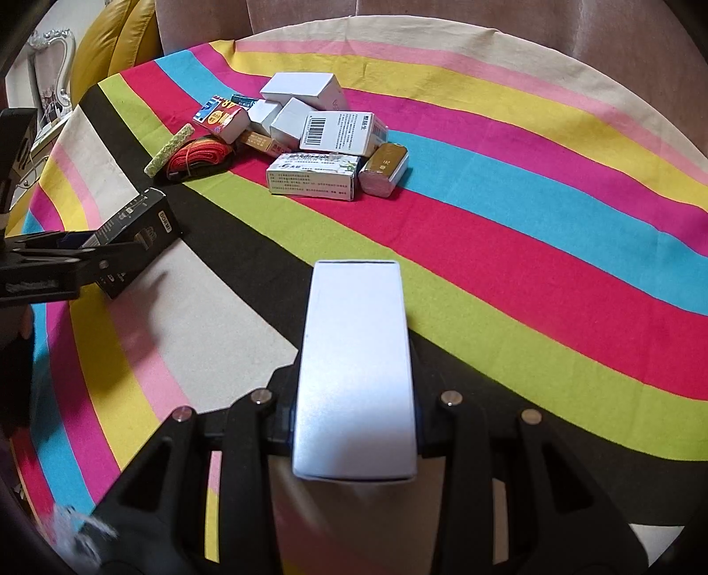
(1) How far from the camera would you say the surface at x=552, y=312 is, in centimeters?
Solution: about 13.3 centimeters
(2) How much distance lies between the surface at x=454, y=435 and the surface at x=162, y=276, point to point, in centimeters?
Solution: about 19.3 centimeters
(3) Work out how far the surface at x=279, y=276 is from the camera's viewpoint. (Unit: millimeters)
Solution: about 156 millimeters
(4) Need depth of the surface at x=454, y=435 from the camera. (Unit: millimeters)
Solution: about 63 millimeters
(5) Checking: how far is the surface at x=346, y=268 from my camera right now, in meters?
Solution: about 0.111 meters
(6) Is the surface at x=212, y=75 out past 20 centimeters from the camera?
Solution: yes
